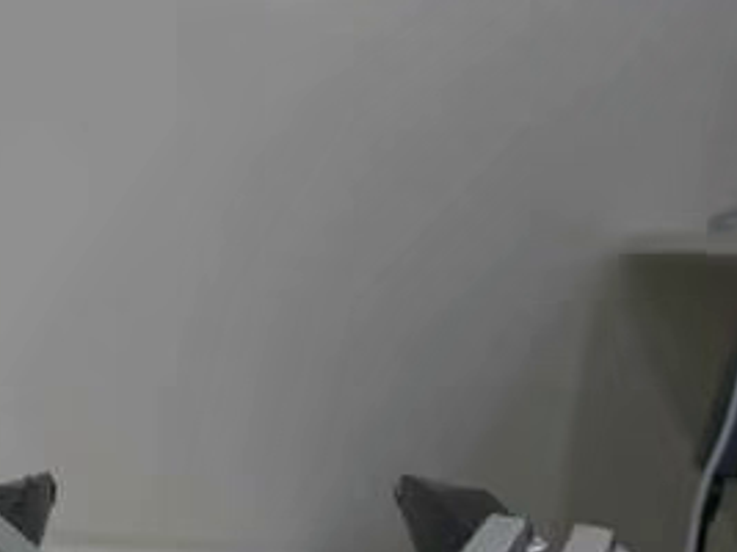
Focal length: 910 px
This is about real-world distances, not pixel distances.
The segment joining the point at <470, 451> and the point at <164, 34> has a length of 412 mm.
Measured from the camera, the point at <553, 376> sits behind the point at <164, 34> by 123 mm.
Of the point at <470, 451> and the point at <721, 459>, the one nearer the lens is the point at <721, 459>.
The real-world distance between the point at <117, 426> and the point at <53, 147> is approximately 216 mm.
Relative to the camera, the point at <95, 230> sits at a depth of 653 mm.
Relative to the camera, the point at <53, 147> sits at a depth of 641 mm.
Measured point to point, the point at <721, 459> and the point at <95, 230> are 439 mm apart.
